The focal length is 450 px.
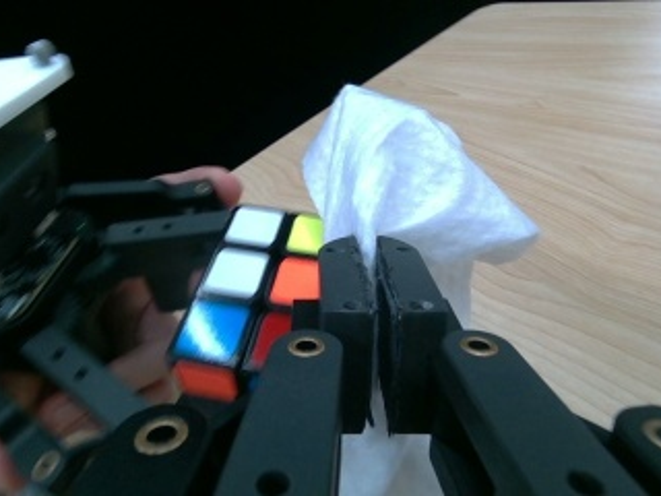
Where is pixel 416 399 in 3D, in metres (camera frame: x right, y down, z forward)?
(0.015, 0.026, 0.077)

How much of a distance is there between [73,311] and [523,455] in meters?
0.136

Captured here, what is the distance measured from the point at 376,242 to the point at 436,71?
40.9cm

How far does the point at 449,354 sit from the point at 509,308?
0.180m

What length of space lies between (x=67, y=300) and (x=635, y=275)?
246 mm

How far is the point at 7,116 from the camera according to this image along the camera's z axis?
0.359 ft

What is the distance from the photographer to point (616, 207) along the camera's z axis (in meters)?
0.255

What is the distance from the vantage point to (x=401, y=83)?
469mm

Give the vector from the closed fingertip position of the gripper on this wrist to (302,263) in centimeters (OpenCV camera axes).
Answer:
(-1.6, -0.2, 1.4)

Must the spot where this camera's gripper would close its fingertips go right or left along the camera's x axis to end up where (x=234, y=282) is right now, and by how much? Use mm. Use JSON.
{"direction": "left", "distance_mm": 36}

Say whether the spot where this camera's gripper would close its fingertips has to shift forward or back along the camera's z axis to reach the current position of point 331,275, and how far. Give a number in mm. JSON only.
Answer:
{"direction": "back", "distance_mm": 23}

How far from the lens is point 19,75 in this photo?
11.6 cm

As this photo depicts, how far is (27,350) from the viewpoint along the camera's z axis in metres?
0.125

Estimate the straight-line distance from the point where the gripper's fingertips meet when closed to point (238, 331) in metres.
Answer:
0.036

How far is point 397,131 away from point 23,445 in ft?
0.439

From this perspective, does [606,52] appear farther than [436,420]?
Yes

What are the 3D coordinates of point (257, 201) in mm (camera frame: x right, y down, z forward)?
(-65, -41, 398)

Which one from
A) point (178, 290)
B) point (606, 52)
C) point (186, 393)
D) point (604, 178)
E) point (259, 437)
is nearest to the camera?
point (259, 437)

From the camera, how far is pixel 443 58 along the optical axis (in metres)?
0.479

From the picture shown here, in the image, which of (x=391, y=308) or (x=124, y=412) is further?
(x=124, y=412)

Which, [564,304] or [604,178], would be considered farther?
[604,178]

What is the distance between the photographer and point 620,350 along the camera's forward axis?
0.197m

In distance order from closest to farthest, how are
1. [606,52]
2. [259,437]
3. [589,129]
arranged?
1. [259,437]
2. [589,129]
3. [606,52]

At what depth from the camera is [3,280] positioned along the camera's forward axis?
131 millimetres

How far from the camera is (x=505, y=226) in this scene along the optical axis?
0.126m

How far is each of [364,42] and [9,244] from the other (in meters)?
1.060

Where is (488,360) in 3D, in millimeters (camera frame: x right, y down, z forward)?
(23, 17, 66)
